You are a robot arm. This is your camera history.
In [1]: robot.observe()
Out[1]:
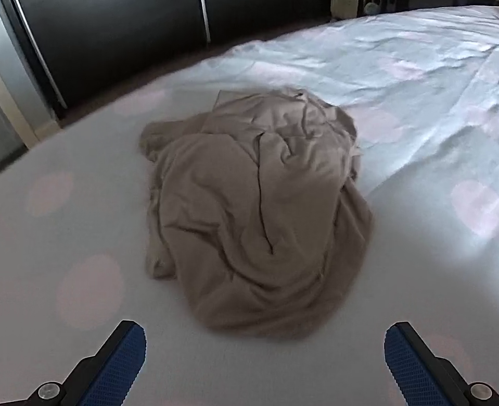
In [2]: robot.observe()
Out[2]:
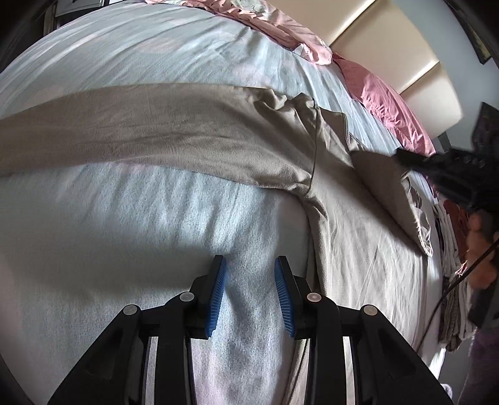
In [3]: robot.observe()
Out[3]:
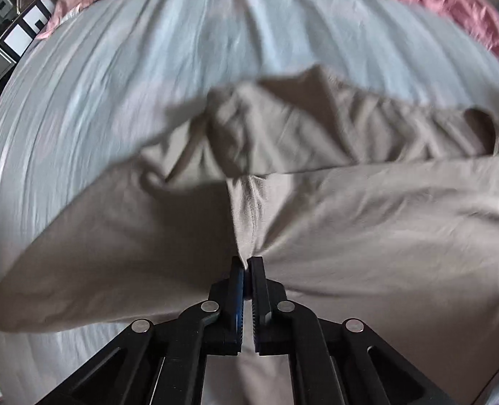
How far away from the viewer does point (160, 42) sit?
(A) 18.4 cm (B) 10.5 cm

A

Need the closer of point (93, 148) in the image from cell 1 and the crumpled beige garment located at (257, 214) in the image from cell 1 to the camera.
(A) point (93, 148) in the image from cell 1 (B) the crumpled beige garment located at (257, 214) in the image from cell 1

B

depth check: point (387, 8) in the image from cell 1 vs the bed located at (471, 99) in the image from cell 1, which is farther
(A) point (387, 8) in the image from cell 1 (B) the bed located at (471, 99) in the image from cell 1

A

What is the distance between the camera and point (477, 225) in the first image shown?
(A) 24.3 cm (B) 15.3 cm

A

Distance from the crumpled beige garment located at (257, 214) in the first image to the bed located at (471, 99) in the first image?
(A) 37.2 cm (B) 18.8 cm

A

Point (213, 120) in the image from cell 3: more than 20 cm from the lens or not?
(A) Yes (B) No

B

